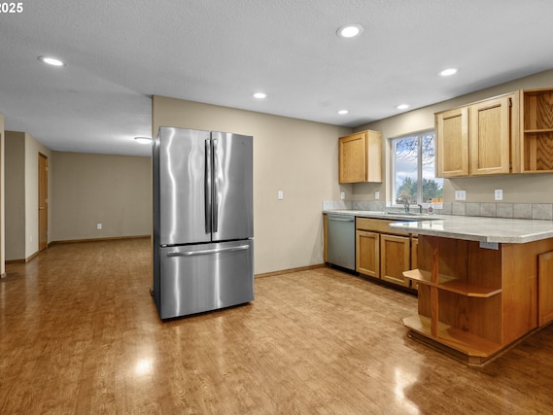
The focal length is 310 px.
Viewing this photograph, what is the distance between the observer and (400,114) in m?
4.38

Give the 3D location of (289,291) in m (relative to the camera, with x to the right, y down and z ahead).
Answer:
(0.16, 1.02, 3.76)

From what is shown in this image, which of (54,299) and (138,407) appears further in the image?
(54,299)

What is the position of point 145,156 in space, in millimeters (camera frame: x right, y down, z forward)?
(-3666, -1416, 8841)

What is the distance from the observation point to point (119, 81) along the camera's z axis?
10.7ft

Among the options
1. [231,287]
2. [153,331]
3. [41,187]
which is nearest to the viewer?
[153,331]

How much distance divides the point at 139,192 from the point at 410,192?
720cm

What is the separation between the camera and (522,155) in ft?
9.19

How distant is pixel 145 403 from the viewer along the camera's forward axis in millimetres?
1744

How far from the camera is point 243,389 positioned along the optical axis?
6.07 feet

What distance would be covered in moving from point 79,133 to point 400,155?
5.66 m

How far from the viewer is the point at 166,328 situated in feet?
9.17

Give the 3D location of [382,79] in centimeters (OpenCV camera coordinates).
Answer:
(110, -133, 316)

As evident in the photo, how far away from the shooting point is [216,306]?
3.12m

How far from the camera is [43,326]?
9.39 ft

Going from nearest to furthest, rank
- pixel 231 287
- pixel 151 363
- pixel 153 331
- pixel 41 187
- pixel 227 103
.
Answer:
pixel 151 363, pixel 153 331, pixel 231 287, pixel 227 103, pixel 41 187

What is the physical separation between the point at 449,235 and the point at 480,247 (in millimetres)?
421

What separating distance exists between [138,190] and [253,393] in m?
8.00

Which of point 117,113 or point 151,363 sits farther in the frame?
point 117,113

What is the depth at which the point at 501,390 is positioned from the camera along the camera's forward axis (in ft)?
5.74

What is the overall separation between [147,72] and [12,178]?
4.15m

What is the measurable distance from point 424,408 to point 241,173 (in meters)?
2.45
